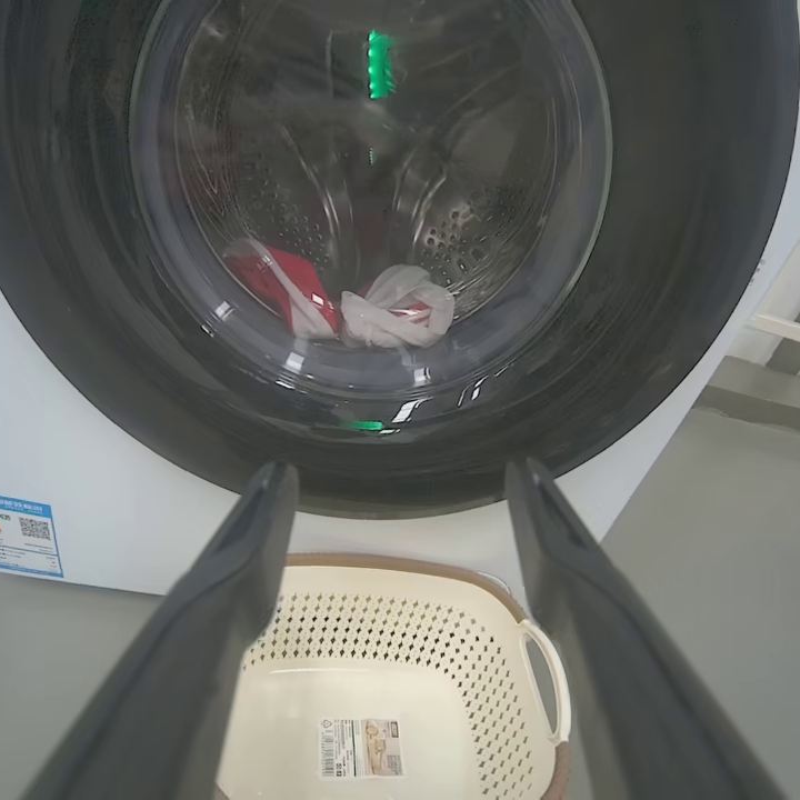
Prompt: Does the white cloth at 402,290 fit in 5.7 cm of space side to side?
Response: No

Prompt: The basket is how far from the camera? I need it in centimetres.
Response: 53.8

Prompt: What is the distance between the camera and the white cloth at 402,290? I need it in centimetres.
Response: 48.4

